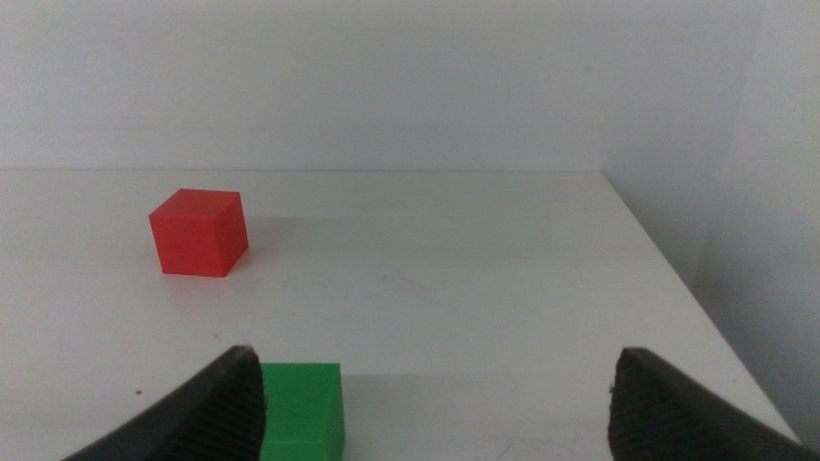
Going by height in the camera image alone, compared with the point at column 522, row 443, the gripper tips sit higher.
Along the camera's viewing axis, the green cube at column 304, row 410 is 26 centimetres out.
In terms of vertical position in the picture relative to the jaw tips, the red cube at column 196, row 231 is further up.
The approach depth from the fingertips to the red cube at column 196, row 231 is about 31 centimetres.
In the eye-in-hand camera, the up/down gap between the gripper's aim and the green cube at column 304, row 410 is 10 centimetres down.
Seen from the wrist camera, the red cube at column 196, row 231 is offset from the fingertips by 17 centimetres left.
